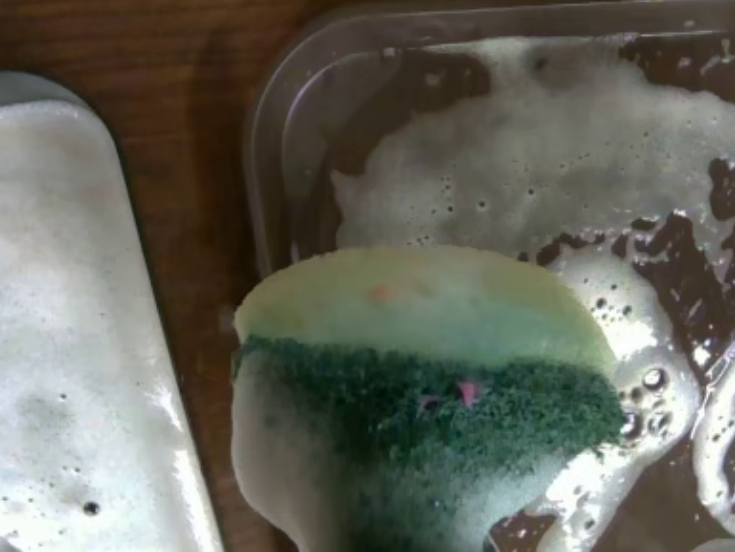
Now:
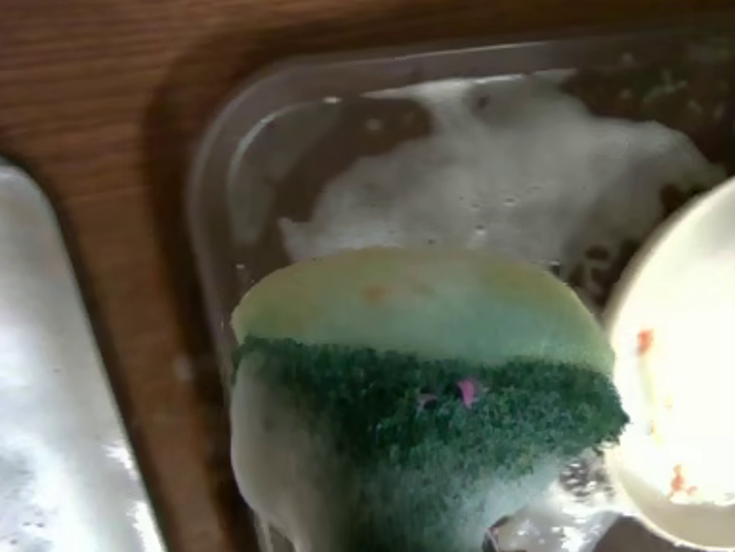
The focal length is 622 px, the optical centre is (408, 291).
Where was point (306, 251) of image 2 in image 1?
[357, 206]
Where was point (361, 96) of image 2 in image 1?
[421, 50]
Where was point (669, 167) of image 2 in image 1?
[720, 140]
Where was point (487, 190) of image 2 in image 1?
[540, 153]
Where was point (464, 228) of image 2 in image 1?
[516, 191]
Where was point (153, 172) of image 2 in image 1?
[209, 117]
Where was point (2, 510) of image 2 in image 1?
[42, 453]
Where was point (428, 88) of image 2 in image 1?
[488, 46]
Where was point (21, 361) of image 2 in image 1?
[68, 304]
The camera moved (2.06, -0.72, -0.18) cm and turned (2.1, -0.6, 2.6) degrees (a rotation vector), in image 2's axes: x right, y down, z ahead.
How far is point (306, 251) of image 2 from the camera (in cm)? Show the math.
Same point in image 1: (357, 206)
Lens distortion: small
With the camera's turn undone = (357, 206) rotated by (-2.1, 0.6, -2.6) degrees = (360, 231)
Shift in x = 360 - 306 = 54 px
Pixels from centre = 360 - 408 = -48 px
Depth = (focal length * move right - pixels from centre * move ahead) / shift = (622 * 2.06 - (-48) * (-0.18)) / 54 = (1281.32 - 8.64) / 54 = 1272.68 / 54 = 23.6 cm
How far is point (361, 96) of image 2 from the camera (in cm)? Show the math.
Same point in image 1: (421, 50)
Lens distortion: small
With the camera's turn undone = (421, 50) rotated by (-2.1, 0.6, -2.6) degrees = (417, 75)
Shift in x = 417 - 361 = 56 px
Pixels from centre = 417 - 408 = 9 px
Depth = (focal length * move right - pixels from centre * move ahead) / shift = (622 * 2.06 - 9 * (-0.18)) / 56 = (1281.32 - (-1.62)) / 56 = 1282.94 / 56 = 22.9 cm
